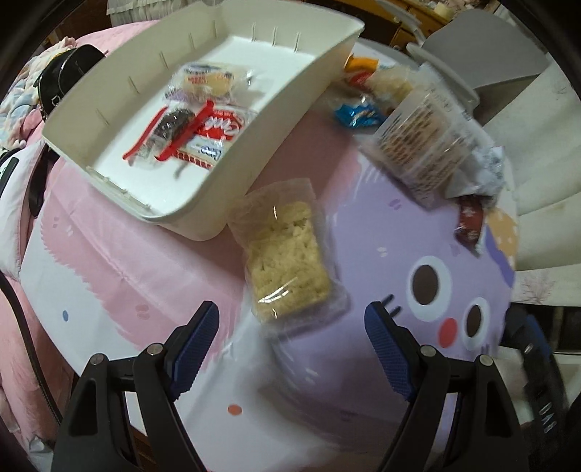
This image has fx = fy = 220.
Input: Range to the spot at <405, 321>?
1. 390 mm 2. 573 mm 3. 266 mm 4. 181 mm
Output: 4.
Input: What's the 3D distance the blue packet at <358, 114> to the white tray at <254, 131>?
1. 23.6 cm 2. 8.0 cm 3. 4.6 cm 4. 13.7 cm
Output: 4.
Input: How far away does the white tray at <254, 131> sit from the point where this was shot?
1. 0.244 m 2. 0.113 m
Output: 2.
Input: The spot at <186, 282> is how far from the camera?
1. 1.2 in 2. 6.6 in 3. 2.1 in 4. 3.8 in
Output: 2.
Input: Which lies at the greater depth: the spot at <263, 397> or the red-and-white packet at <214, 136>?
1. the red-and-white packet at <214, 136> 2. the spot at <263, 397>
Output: 1.
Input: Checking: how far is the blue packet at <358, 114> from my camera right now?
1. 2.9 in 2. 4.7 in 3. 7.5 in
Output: 3.
